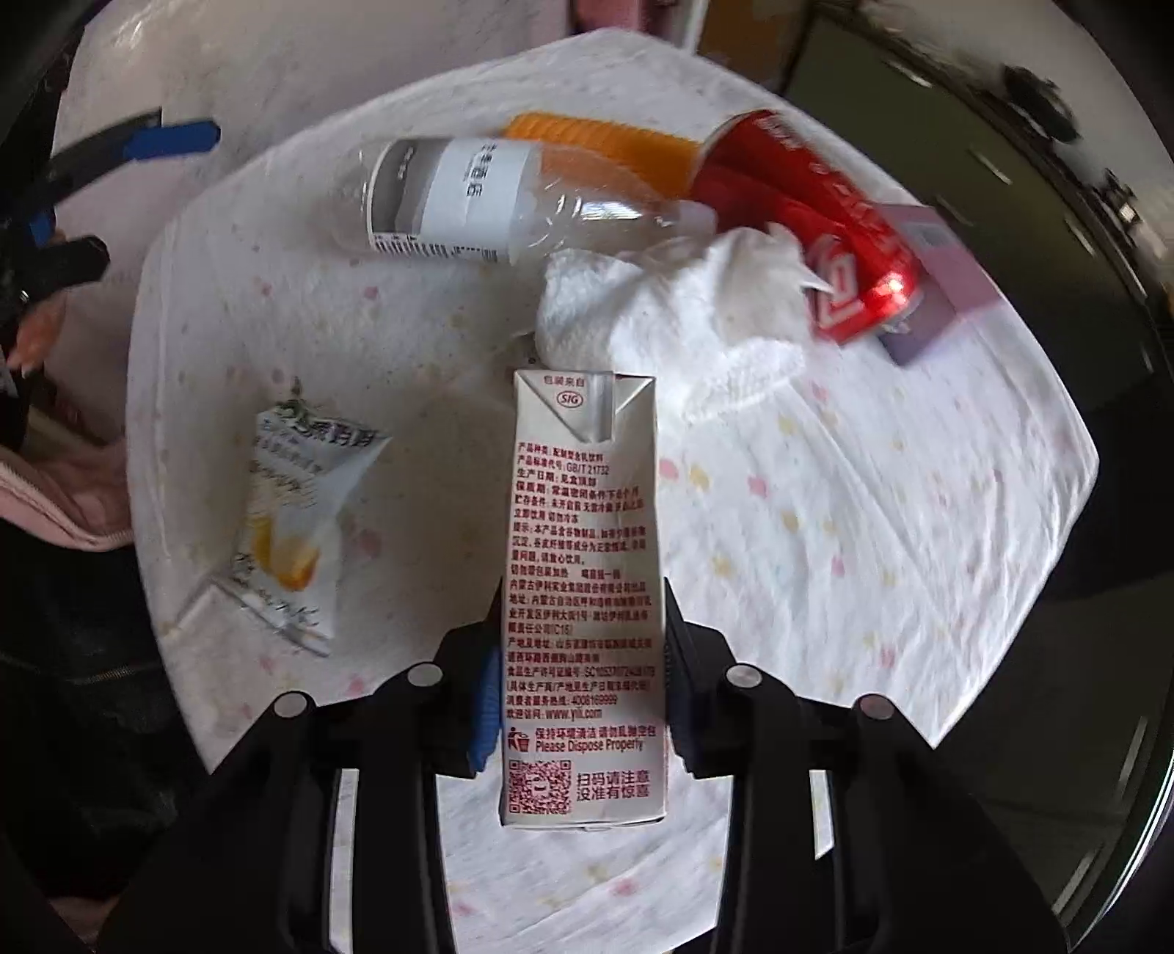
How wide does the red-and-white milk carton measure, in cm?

About 3.2 cm

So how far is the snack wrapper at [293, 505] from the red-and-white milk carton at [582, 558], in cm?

About 9.5 cm

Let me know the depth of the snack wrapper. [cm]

About 12.0 cm

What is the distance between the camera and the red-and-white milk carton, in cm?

About 9.1 cm

